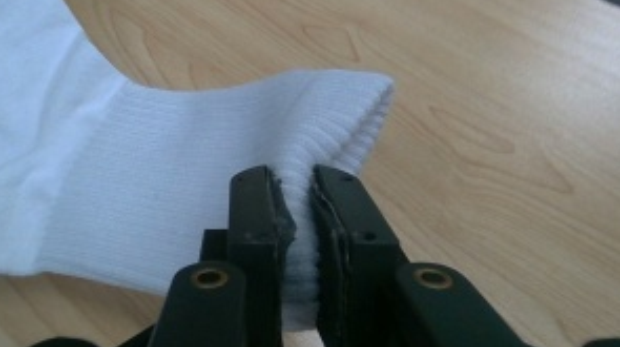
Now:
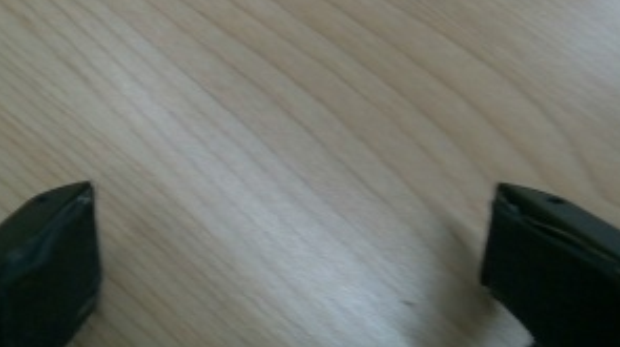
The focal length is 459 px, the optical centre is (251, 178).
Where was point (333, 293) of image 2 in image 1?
out of view
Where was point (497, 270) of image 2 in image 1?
on the gripper
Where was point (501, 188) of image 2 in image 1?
on the gripper
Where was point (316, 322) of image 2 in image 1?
out of view
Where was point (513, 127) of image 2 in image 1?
out of view
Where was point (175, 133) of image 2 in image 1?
out of view
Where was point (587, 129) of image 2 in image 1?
out of view
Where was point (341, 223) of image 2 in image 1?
out of view
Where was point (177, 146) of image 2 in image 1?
out of view
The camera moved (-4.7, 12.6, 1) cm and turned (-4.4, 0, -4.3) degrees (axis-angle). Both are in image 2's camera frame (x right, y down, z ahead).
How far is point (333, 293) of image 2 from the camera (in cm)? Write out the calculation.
Match in image 1: out of view, so can't triangulate
Depth by eye ~ 10.1 cm
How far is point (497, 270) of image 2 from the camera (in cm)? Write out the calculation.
Match in image 1: it moves with the camera, so can't triangulate
Depth by eye ~ 8.3 cm
